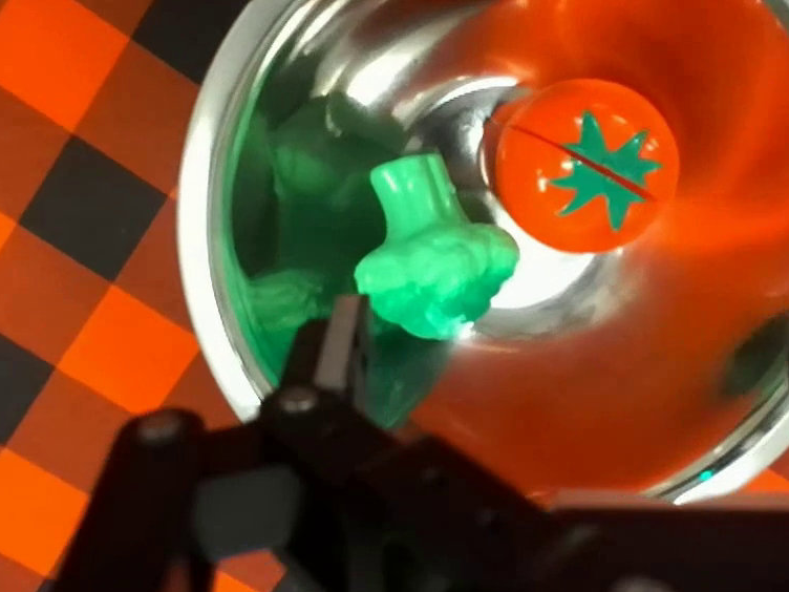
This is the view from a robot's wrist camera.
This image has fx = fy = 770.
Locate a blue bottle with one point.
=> Can't see any blue bottle.
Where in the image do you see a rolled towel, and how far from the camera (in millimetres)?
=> Not in the image.
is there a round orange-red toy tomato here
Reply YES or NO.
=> YES.
